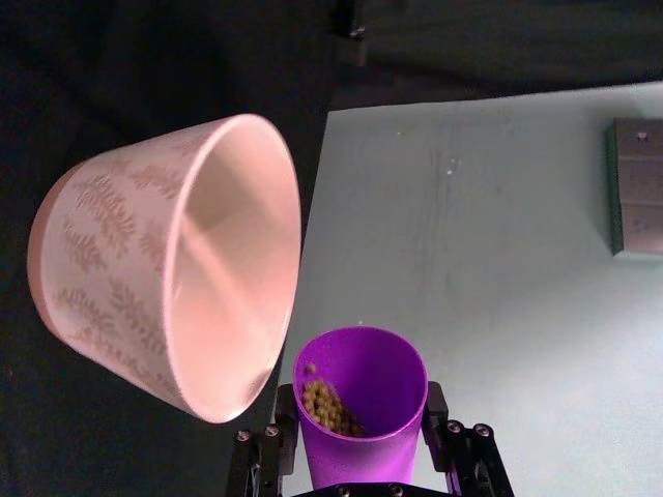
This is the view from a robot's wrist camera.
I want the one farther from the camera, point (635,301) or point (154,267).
point (635,301)
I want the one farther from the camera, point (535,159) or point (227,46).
point (535,159)
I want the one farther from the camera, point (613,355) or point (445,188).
point (445,188)
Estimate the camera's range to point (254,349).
0.220 metres
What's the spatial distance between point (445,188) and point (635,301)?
0.373 metres
